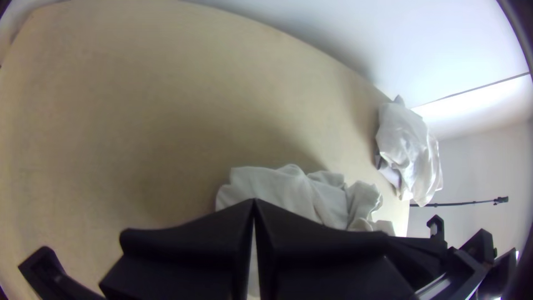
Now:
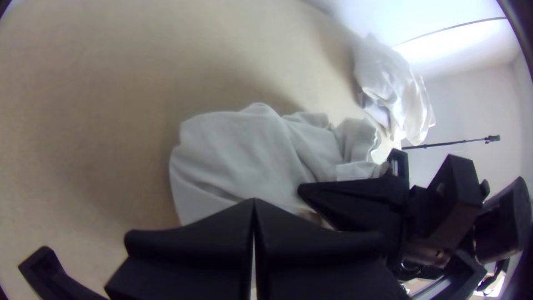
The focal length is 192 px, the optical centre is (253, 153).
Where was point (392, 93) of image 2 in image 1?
[405, 159]
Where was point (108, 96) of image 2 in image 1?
[172, 130]
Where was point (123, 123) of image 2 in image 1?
[182, 156]
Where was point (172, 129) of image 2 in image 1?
[221, 170]
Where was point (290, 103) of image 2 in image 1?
[316, 161]
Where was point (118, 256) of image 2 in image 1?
hidden
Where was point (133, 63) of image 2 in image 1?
[196, 106]
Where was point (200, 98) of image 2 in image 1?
[246, 148]
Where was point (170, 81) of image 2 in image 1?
[225, 130]
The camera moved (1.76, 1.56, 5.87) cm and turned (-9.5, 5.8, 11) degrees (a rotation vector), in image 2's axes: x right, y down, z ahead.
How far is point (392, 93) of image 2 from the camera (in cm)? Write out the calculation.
Same point in image 1: (405, 159)
Lens distortion: too large to triangulate
Depth by eye ≈ 31.5 cm
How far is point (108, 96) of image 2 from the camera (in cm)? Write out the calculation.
Same point in image 1: (172, 130)
Lens distortion: too large to triangulate
Depth by eye ≈ 14.8 cm
